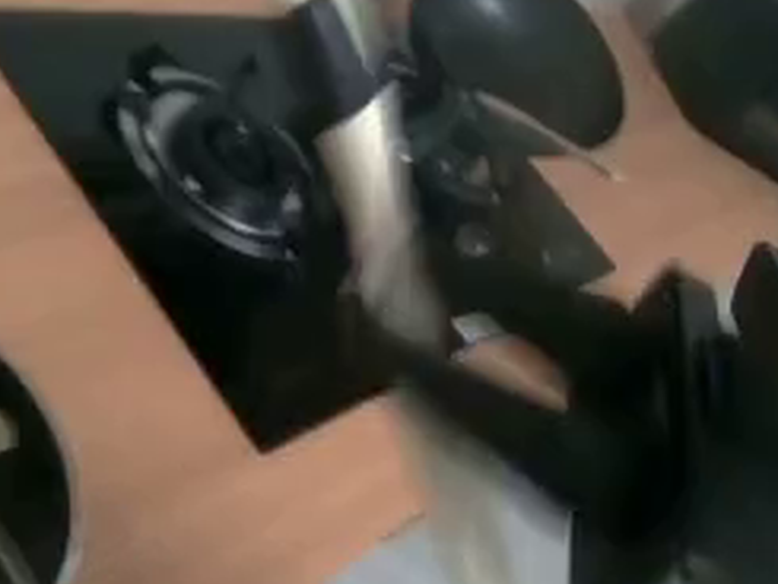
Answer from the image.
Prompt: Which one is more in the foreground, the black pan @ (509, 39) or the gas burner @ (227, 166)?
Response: The gas burner.

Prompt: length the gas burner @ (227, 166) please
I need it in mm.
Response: Approximately 186 millimeters.

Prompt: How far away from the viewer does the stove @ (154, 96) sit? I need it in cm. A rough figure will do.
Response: Approximately 81 centimeters.

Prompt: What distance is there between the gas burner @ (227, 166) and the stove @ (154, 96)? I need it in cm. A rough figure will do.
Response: Approximately 8 centimeters.

